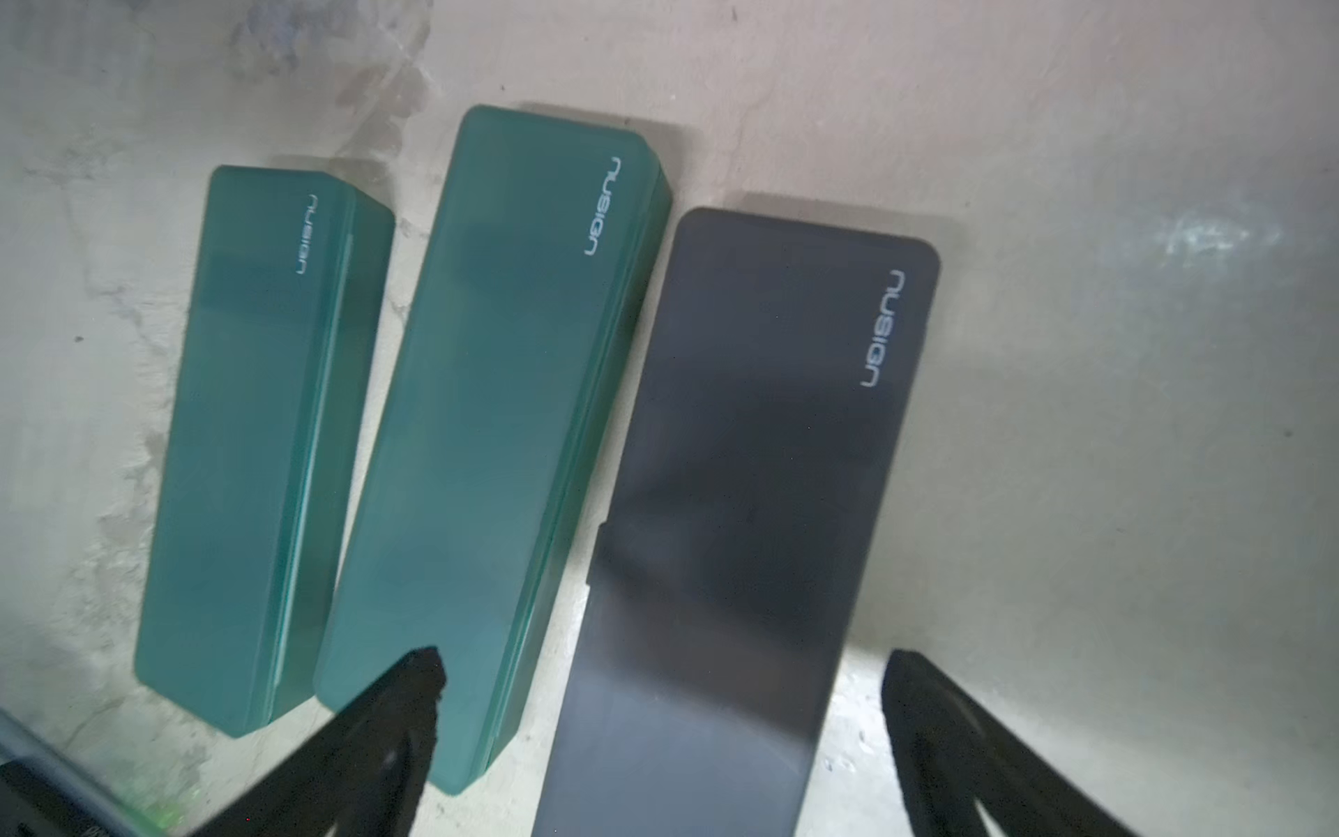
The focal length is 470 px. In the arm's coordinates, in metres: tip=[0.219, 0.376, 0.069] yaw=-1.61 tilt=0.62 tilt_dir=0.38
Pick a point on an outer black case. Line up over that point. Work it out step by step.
Outer black case: pixel (727, 565)
Spot straight below the gripper: (699, 628)
Gap right in the image ≈ 0.008 m
Gap up in the image ≈ 0.016 m
Image right, in the arm's axes = (cos(yaw), sin(yaw)) = (cos(-1.61), sin(-1.61)) = (-0.039, -0.999)
Image up, in the arm's axes = (-sin(yaw), cos(yaw)) = (0.999, -0.039)
Move = gap right × image right + gap up × image up = 0.008 × (-0.039, -0.999) + 0.016 × (0.999, -0.039) = (0.016, -0.009) m
New position = tip + move = (0.219, 0.376) + (0.016, -0.009) = (0.235, 0.367) m
Distance to move = √(0.016² + (-0.009)²) = 0.018 m
Already lined up (within 0.02 m)? 0.018 < 0.02, so yes
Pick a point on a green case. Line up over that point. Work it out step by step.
Green case: pixel (295, 239)
Spot straight below the gripper: (699, 628)
Gap right in the image ≈ -0.151 m
Gap up in the image ≈ 0.117 m
Image right, in the arm's axes = (cos(yaw), sin(yaw)) = (cos(-1.61), sin(-1.61)) = (-0.039, -0.999)
Image up, in the arm's axes = (-sin(yaw), cos(yaw)) = (0.999, -0.039)
Move = gap right × image right + gap up × image up = -0.151 × (-0.039, -0.999) + 0.117 × (0.999, -0.039) = (0.123, 0.146) m
New position = tip + move = (0.219, 0.376) + (0.123, 0.146) = (0.342, 0.522) m
Distance to move = √(0.123² + 0.146²) = 0.191 m
Already lined up (within 0.02 m)? 0.191 ≥ 0.02, so no
